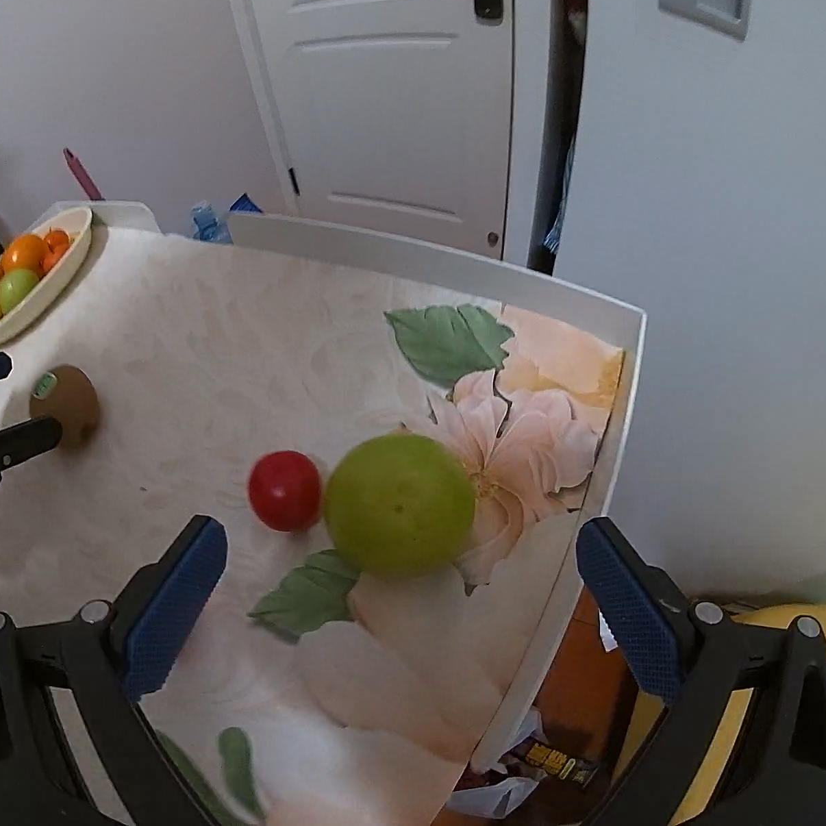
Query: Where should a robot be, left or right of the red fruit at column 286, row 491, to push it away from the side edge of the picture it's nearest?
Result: Left
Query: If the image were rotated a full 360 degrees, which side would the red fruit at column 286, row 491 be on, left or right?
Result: Left
